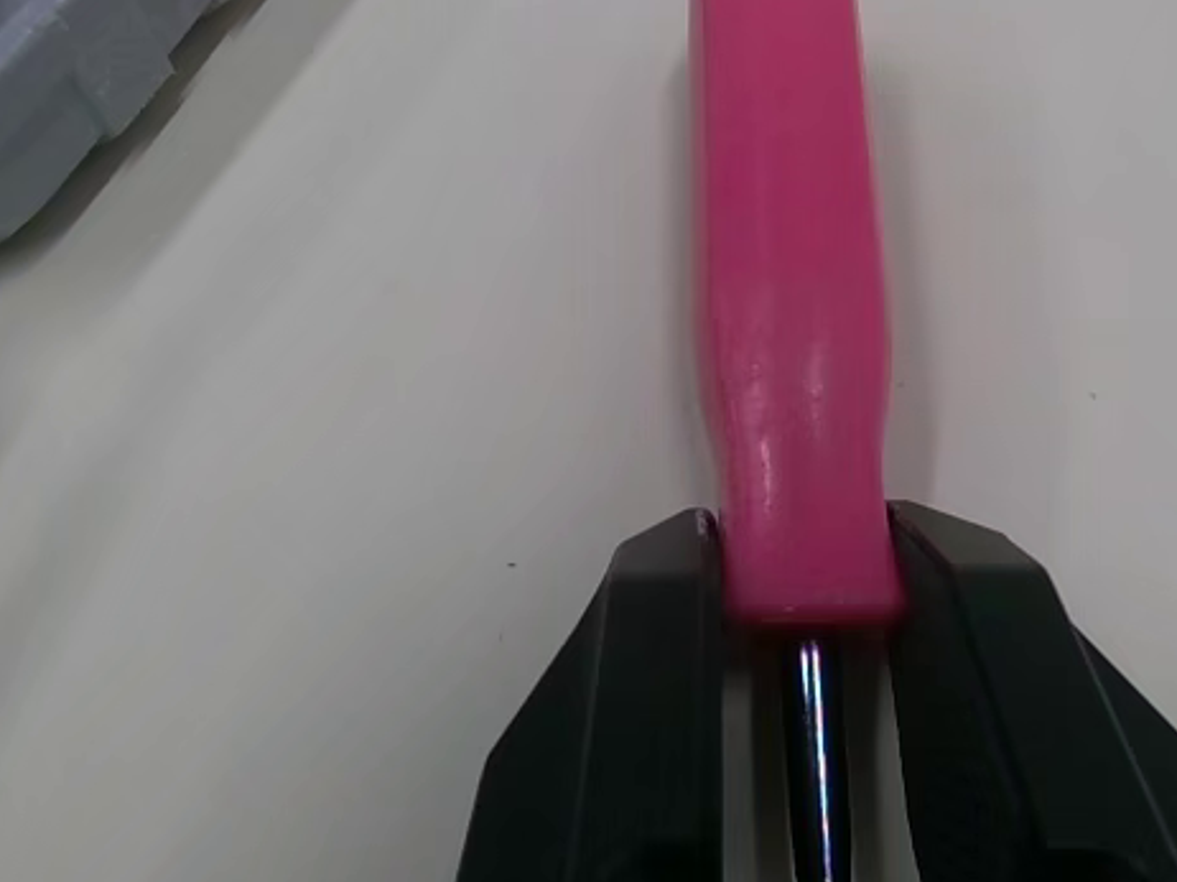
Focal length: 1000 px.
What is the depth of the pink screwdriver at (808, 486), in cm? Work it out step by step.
Actual span ≈ 1.4 cm
Edge pixels: (725, 492), (880, 481)
Span in the image = √((880 - 725)² + (492 - 481)²) = 155 px
Depth = focal length · actual span / span in the image = 1000 · 1.4 / 155 = 9.0 cm
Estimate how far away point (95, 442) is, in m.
0.10
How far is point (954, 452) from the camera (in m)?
0.10
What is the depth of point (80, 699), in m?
0.09
